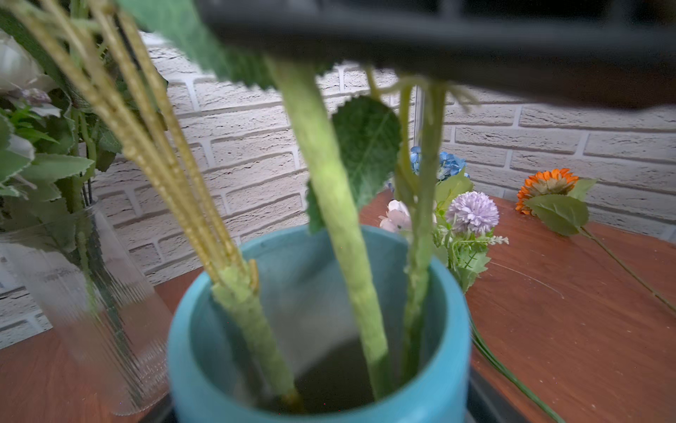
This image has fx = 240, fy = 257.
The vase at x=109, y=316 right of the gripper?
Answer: Nope
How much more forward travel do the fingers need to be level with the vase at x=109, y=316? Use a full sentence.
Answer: Depth-wise, along the approach, the vase at x=109, y=316 lies in front of the fingers by 9.6 centimetres.
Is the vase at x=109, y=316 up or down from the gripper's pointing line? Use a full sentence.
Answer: In the gripper frame, pointing straight at the vase at x=109, y=316 requires the gripper to move down.
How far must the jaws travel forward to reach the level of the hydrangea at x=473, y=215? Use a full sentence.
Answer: To be level with the hydrangea at x=473, y=215, the gripper must still advance 24.6 centimetres.
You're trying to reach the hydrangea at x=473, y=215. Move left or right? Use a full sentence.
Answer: From the hand's current position, the hydrangea at x=473, y=215 is to the right.
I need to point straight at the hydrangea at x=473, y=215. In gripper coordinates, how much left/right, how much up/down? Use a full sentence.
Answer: Aligning the claw with the hydrangea at x=473, y=215 in the gripper's frame takes 20.4 centimetres to the right and 6.3 centimetres down.
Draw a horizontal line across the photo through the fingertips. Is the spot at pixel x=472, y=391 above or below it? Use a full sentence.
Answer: In the photo, the spot at pixel x=472, y=391 is below the fingertips.
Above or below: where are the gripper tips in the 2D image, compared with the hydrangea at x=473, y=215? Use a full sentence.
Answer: In the 2D image, the gripper tips are below the hydrangea at x=473, y=215.
